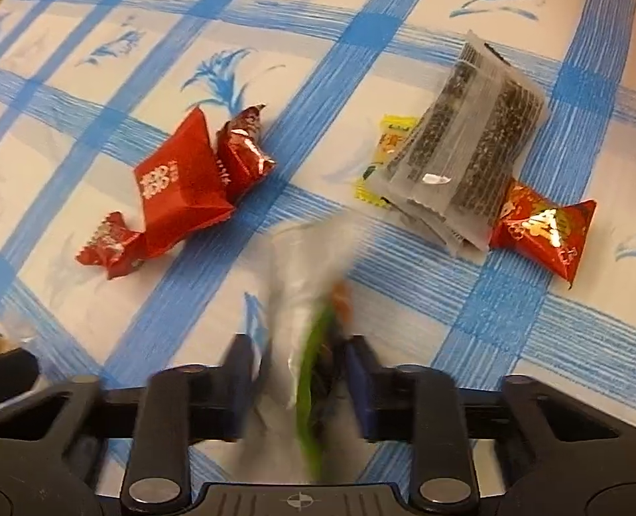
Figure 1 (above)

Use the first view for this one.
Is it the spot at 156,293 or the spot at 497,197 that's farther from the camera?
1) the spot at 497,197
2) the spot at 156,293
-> 2
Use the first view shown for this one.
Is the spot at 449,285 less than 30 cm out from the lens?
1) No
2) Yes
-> 2
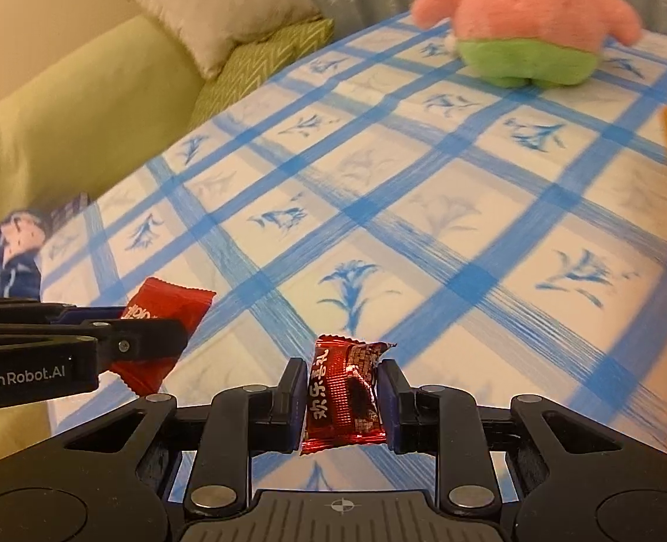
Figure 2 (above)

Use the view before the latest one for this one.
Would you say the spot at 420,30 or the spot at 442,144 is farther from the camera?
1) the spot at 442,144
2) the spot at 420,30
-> 2
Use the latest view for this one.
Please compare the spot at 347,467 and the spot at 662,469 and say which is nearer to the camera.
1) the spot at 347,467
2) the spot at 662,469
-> 2
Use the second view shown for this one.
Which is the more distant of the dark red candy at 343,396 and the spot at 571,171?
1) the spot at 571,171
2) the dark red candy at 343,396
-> 1
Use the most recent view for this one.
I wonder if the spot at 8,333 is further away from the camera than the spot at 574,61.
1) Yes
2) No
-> 2
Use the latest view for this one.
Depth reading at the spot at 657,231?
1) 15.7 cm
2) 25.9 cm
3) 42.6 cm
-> 2
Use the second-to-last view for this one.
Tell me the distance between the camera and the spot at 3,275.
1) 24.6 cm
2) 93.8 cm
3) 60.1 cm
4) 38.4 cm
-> 1
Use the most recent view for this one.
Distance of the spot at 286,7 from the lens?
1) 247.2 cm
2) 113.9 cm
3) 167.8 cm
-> 2
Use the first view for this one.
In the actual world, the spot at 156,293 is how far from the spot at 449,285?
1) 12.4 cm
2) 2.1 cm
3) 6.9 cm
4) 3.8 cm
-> 1
